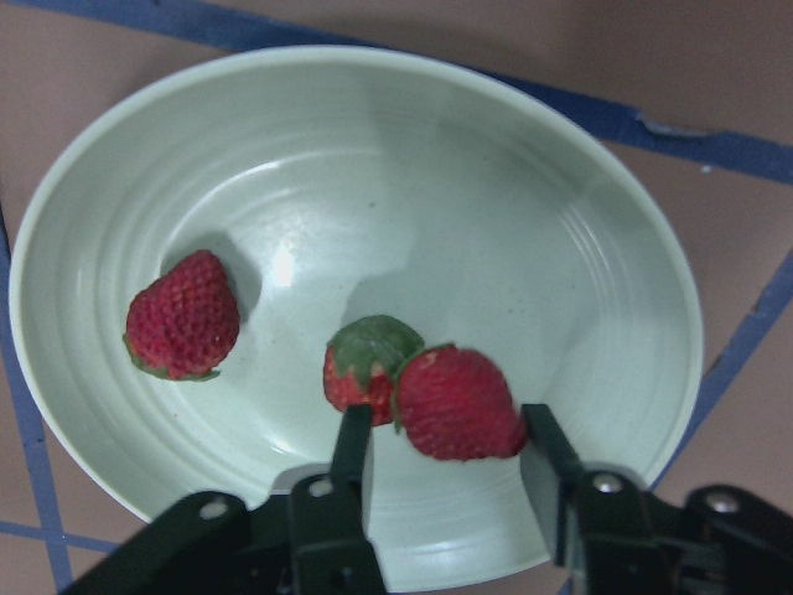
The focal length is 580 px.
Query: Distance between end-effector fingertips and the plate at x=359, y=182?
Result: 73 mm.
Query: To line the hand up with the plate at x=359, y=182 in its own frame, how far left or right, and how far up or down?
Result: 24 mm to the left, 68 mm up.
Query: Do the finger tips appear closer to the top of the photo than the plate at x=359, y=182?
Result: No.
